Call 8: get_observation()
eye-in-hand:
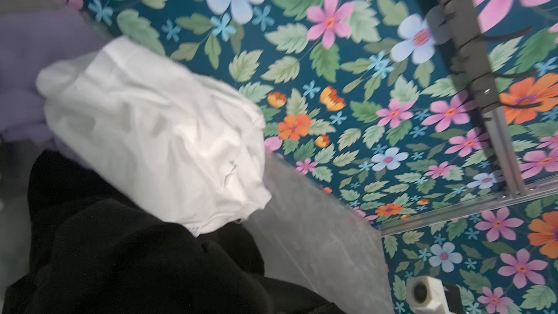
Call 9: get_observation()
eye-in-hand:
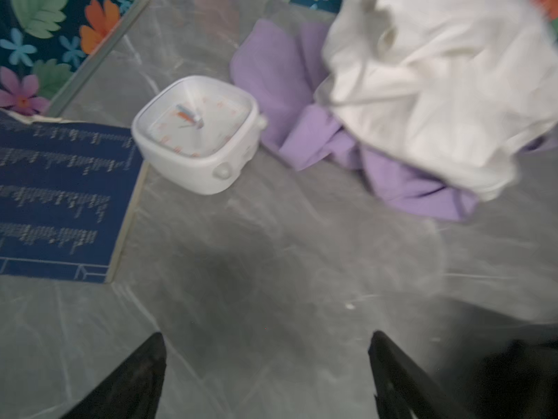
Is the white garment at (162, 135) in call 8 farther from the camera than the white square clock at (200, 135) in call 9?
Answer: yes
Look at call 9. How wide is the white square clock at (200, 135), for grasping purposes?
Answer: about 10.2 cm
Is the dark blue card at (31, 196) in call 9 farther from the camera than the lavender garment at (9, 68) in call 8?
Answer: no
